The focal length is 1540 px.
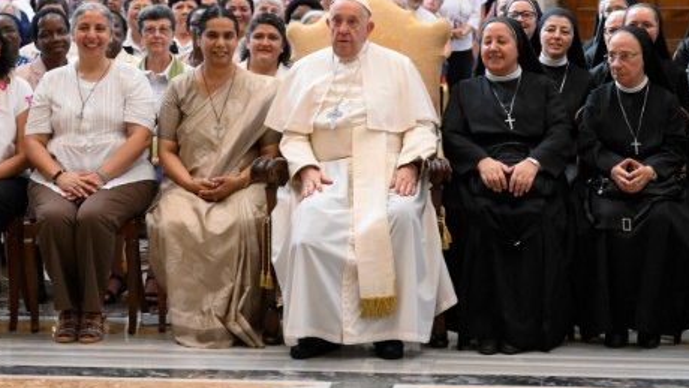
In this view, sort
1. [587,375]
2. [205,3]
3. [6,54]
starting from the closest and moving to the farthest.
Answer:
1. [587,375]
2. [6,54]
3. [205,3]

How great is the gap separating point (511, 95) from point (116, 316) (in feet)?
6.03

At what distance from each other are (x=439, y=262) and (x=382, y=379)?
2.01 ft

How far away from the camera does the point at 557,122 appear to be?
5876 millimetres

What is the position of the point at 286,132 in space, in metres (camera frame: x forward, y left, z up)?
(5.88, 0.22, 0.23)

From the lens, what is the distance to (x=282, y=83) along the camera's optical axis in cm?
597

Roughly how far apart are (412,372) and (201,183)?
1197 mm

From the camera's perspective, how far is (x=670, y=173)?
580cm

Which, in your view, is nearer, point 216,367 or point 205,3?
point 216,367

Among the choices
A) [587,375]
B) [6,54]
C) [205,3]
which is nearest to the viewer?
[587,375]

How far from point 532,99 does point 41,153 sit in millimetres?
1912

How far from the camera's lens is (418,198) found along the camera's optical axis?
5674 mm

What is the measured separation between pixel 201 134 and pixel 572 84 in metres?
1.52

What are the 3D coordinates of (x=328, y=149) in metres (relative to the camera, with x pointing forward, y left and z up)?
(5.88, 0.06, 0.17)

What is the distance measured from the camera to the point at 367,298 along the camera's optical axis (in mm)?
5450

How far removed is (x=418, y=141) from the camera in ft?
19.0

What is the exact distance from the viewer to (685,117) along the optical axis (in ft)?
19.5

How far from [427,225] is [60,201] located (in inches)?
54.9

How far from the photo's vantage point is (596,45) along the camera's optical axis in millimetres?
7005

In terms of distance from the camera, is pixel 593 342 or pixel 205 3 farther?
pixel 205 3

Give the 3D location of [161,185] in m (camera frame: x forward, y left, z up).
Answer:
(6.21, 0.74, 0.04)

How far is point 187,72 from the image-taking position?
614 centimetres

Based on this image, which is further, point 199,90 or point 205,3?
point 205,3
